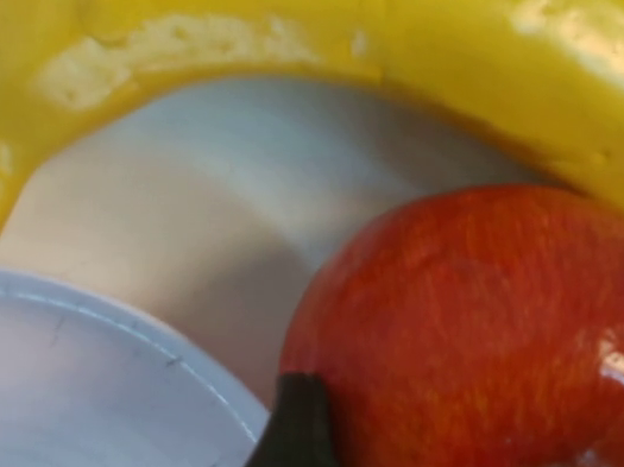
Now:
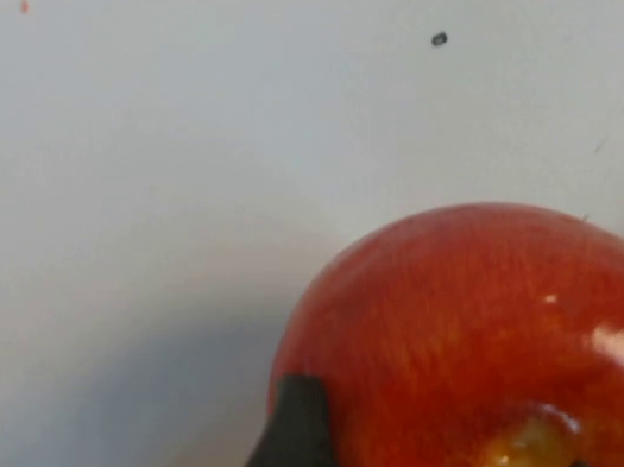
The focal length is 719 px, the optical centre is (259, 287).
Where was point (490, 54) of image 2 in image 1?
out of view
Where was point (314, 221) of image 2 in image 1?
out of view
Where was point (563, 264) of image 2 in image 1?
moved
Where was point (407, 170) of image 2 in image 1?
out of view
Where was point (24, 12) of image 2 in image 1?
out of view
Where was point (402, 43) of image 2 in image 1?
out of view
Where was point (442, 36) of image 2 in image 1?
out of view
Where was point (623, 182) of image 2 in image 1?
out of view
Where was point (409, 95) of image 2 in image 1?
out of view
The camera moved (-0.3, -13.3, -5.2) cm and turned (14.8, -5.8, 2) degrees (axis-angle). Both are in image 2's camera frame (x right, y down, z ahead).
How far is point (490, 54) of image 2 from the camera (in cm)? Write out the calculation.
Same point in image 1: out of view, so can't triangulate
Estimated depth ~ 19.3 cm
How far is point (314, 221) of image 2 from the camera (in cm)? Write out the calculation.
Same point in image 1: out of view, so can't triangulate
Estimated depth ~ 20.5 cm
